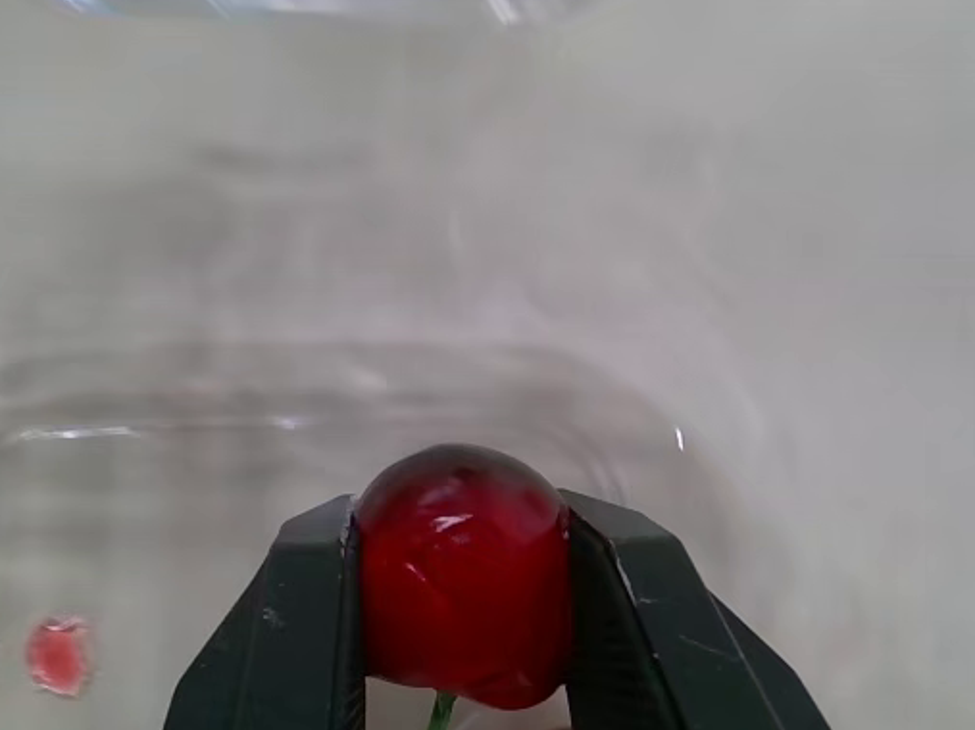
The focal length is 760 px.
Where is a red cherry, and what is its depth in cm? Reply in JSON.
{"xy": [466, 579], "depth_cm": 7.9}
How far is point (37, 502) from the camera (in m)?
0.11
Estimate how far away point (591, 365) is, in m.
0.12
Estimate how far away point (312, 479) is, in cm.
11.4
